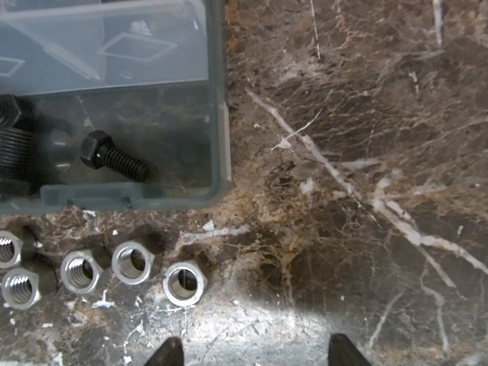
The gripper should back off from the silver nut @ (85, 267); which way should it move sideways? Right
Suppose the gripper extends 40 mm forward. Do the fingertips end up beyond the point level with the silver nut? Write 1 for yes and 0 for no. 0
